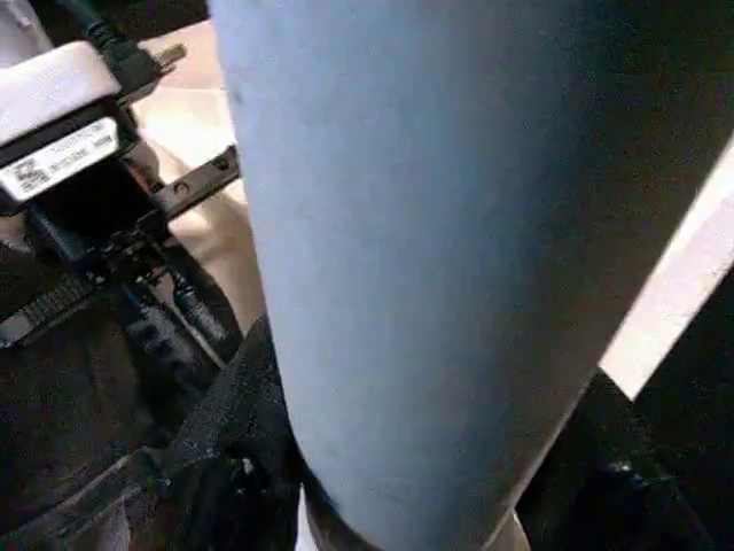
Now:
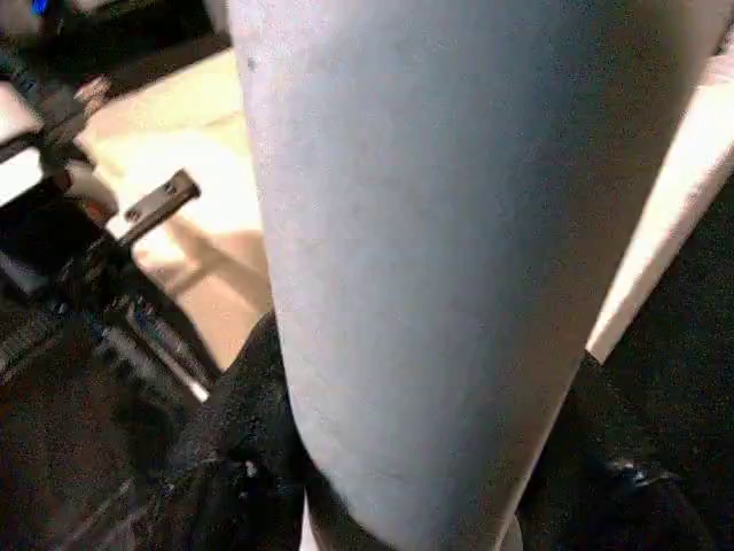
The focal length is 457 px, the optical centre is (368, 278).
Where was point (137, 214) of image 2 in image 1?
[187, 186]
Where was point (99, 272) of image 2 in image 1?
[143, 244]
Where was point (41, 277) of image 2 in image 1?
[85, 248]
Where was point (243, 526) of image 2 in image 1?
on the gripper
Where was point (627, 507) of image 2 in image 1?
on the gripper
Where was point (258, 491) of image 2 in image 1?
on the gripper
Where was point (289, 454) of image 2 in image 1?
on the gripper
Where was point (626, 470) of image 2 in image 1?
on the gripper
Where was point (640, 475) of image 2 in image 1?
on the gripper
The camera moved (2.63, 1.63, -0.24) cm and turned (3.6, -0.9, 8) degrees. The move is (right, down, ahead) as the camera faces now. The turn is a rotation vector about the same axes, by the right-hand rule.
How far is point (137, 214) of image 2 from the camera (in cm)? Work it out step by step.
Same point in image 1: (187, 186)
Lens distortion: small
Without the rotation = (187, 186) rotated by (-3.6, 0.9, -8) degrees = (188, 241)
Parallax in x = 188 - 137 = 51 px
Pixels from centre = 188 - 368 = -180 px
Depth = (focal length × move right - pixels from centre × move ahead) / parallax = (457 × 2.63 - (-180) × (-0.24)) / 51 = (1201.91 - 43.2) / 51 = 1158.71 / 51 = 22.7 cm
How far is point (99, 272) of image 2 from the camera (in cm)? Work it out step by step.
Same point in image 1: (143, 244)
Lens distortion: small
Without the rotation = (143, 244) rotated by (-3.6, 0.9, -8) degrees = (151, 304)
Parallax in x = 151 - 99 = 52 px
Pixels from centre = 151 - 368 = -217 px
Depth = (focal length × move right - pixels from centre × move ahead) / parallax = (457 × 2.63 - (-217) × (-0.24)) / 52 = (1201.91 - 52.08) / 52 = 1149.83 / 52 = 22.1 cm
